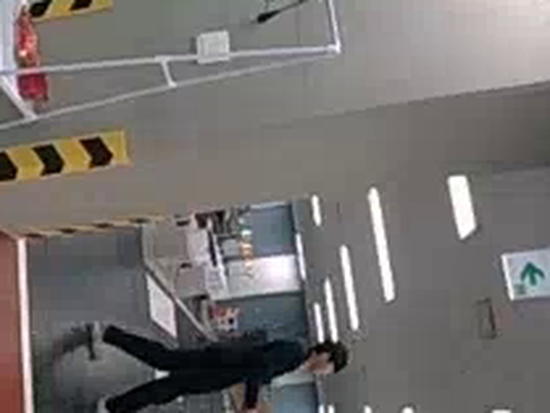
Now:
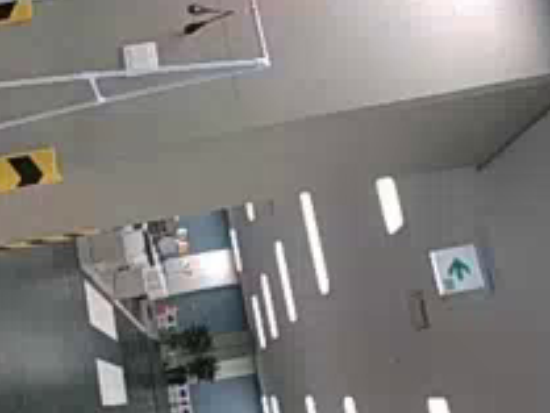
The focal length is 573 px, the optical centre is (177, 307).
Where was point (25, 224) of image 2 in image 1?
[92, 206]
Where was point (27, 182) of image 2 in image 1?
[97, 164]
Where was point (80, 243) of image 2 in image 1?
[144, 238]
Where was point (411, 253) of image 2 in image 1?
[483, 255]
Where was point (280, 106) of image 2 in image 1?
[350, 94]
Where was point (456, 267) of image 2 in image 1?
[529, 271]
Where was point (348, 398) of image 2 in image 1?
[408, 409]
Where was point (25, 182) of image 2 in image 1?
[95, 164]
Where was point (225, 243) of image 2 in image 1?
[289, 248]
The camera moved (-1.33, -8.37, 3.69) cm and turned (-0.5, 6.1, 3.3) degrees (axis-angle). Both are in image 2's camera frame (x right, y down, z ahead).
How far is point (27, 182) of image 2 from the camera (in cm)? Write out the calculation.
Match in image 1: (97, 164)
Lens distortion: small
Corrected for the turn = (97, 164) rotated by (0.5, -6.1, -3.3) degrees = (25, 162)
Disparity in y = 162 − 182 = -20 px
Pixels from centre = 162 − 307 = -145 px
Depth = (focal length × move down − pixels from centre × move ahead) / disparity = (573 × (-8.37) − (-145) × 3.69) / (-20) = (-4796.01 − (-535.05)) / (-20) = -4260.96 / (-20) = 213.0 cm
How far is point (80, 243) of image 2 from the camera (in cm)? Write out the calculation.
Match in image 1: (144, 238)
Lens distortion: small
Corrected for the turn = (144, 238) rotated by (0.5, -6.1, -3.3) degrees = (78, 236)
Disparity in y = 236 − 243 = -7 px, too small to triangulate
Estimated depth ≈ 676.9 cm
